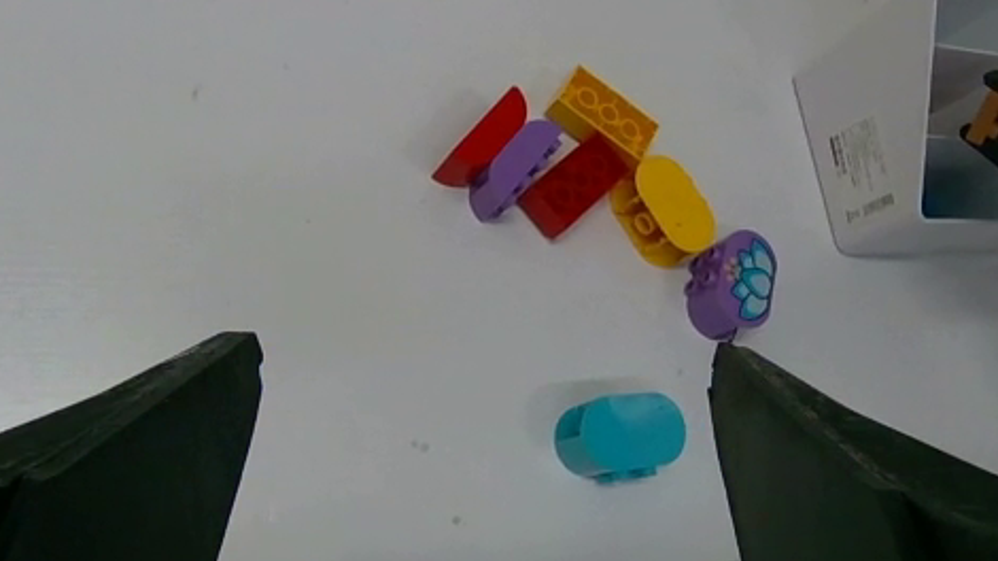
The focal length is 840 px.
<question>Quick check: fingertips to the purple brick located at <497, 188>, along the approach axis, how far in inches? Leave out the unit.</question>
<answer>9.0</answer>
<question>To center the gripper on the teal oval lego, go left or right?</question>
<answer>right</answer>
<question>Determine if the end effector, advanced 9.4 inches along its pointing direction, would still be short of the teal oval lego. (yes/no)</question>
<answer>No</answer>
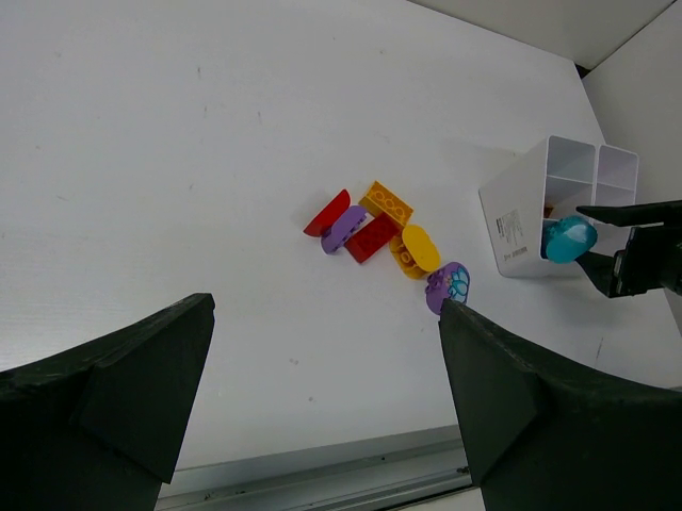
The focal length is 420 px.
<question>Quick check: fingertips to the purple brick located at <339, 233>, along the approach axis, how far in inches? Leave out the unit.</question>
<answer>9.1</answer>
